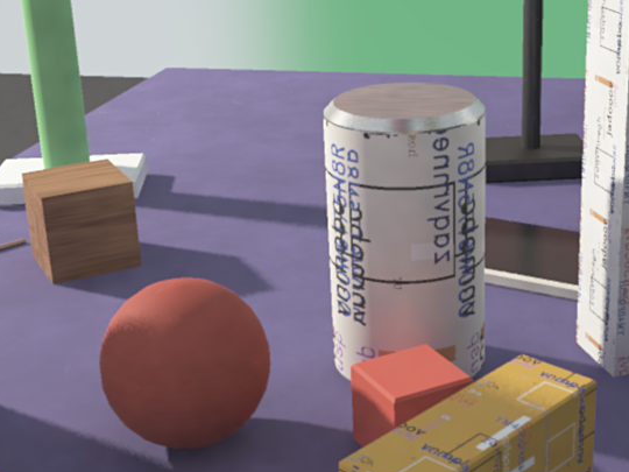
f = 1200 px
How far from point (186, 75) is the can at pixel (407, 223)? Answer: It's about 25.1 in.
Let me know the depth of the can at pixel (407, 223). Answer: Maybe 18.6 in.
Which of point (558, 287) and point (235, 373) is at the front, depth-wise? Answer: Closer: point (235, 373)
Give me the difference in range between point (186, 75) and point (282, 424), the first being farther. Answer: 23.1 in more distance.
Distance from camera: which is greater, point (120, 266) or point (345, 143)? Answer: Looks like point (120, 266).
What's the depth to point (227, 239)? Answer: Point (227, 239) sits about 27.2 in away.
need distance point (235, 373) to point (282, 424) Answer: Roughly 2.1 in.
